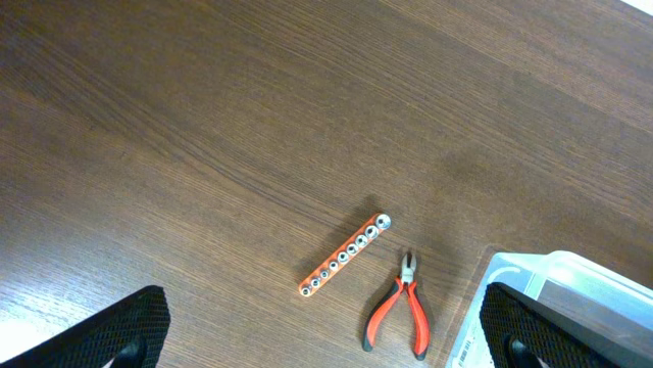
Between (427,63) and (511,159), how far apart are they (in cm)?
15.1

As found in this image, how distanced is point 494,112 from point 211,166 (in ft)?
1.091

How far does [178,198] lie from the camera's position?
1.163ft

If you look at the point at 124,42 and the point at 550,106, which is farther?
the point at 550,106

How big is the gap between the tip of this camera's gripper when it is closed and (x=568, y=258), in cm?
26.8

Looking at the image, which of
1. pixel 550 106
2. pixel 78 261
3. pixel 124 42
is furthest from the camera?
pixel 550 106

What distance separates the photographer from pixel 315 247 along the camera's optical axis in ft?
1.182

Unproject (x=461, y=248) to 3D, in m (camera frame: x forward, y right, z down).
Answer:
(0.372, 0.151, 0.072)

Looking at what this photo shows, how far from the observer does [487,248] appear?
37.5 cm

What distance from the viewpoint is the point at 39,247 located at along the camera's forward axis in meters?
0.339

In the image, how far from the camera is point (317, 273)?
351 millimetres

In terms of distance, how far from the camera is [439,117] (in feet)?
1.268

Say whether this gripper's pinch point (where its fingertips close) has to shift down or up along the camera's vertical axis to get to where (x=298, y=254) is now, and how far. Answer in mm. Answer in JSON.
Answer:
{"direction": "down", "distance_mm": 41}

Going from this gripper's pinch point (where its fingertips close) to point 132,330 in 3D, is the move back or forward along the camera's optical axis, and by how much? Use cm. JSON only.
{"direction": "back", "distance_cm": 1.7}

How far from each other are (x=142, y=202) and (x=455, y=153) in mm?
352

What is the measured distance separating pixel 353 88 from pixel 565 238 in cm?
30.3

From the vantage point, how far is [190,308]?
34.4 centimetres

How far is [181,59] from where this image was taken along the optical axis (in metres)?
0.371

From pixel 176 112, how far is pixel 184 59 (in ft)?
0.204

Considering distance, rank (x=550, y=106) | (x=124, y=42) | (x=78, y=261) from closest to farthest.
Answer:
(x=78, y=261)
(x=124, y=42)
(x=550, y=106)

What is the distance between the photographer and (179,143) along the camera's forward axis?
1.183 feet

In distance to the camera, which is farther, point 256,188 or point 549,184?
point 549,184

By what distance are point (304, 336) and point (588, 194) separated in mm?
369

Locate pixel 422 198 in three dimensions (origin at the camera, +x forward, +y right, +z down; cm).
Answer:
(37.5, 10.8, 1.6)

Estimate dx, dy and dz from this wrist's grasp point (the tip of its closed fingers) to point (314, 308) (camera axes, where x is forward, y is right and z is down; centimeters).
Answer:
(25.9, -1.3, 9.8)

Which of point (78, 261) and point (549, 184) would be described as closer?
point (78, 261)

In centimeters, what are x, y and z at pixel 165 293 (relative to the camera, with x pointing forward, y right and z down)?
(34.4, -16.9, 11.4)
